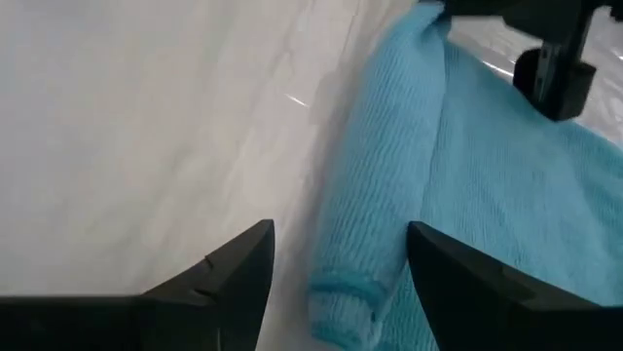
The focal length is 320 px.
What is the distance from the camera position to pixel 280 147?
0.480ft

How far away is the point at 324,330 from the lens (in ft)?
0.333

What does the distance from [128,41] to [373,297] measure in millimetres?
144

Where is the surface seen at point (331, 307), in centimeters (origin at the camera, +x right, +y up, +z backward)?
(0.6, -4.2, -10.2)

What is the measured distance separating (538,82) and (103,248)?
26.6cm

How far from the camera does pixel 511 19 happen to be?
192 mm

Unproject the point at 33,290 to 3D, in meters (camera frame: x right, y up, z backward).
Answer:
(-0.082, -0.033, -0.092)

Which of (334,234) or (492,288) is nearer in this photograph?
(492,288)

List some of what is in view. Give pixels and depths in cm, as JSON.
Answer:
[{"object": "towel", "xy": [370, 224], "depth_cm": 11.4}]

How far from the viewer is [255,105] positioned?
150 mm

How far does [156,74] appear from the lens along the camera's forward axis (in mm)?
135

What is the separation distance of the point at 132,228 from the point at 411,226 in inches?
3.73

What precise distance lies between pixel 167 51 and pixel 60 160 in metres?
0.066

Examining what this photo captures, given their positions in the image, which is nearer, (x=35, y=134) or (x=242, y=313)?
(x=242, y=313)

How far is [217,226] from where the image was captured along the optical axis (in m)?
0.120

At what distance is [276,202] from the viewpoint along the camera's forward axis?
13.5 cm

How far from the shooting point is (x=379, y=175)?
0.412 ft

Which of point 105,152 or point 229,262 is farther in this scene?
point 105,152
